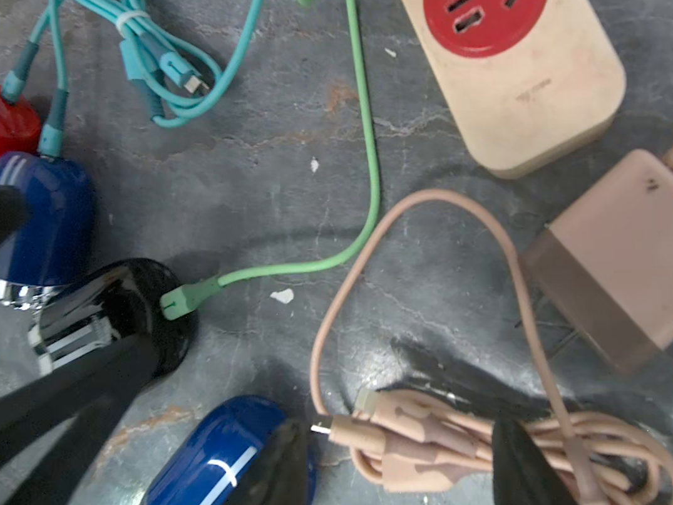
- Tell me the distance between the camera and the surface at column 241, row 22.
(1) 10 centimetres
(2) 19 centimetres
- 2
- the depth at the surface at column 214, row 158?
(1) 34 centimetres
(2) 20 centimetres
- 2
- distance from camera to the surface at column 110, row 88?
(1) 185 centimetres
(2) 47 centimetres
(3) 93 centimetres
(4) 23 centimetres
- 4
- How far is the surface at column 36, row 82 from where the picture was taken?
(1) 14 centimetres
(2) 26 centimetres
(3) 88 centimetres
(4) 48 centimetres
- 2
